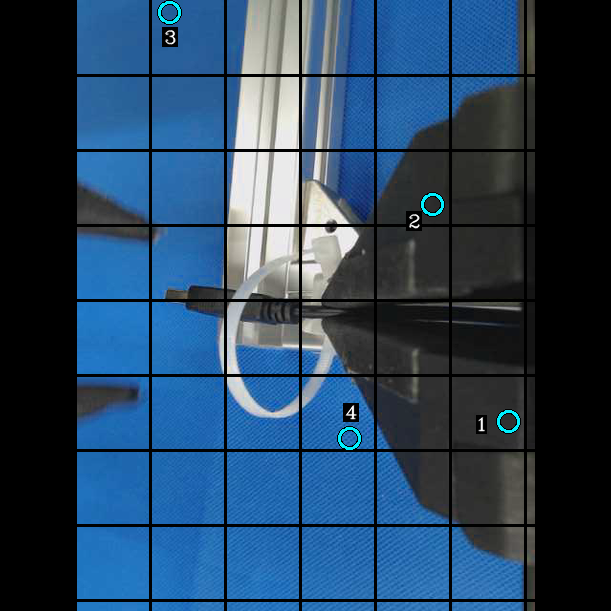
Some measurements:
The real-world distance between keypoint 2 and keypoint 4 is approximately 14.6 centimeters.
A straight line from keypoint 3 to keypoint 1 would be 28.5 centimeters long.
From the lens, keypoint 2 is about 8.7 centimeters away.
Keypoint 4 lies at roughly 22.0 centimeters from the camera.
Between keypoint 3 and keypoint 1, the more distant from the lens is keypoint 3.
